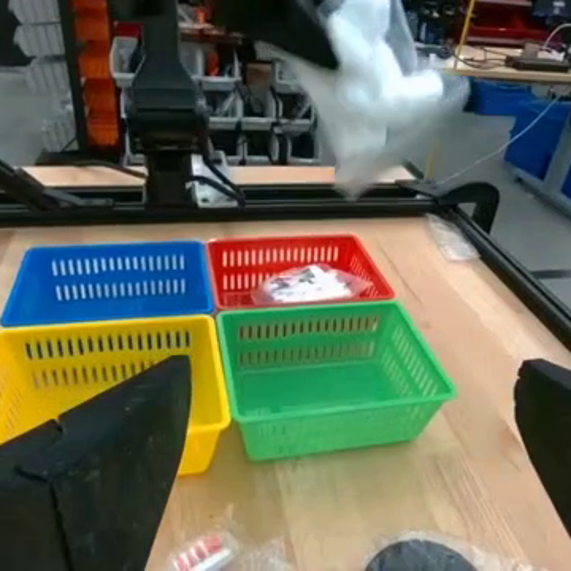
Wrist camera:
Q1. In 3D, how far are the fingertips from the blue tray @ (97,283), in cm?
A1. ~41.2 cm

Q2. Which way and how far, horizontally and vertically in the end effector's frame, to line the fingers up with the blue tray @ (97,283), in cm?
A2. 19.8 cm to the left / 10.5 cm down

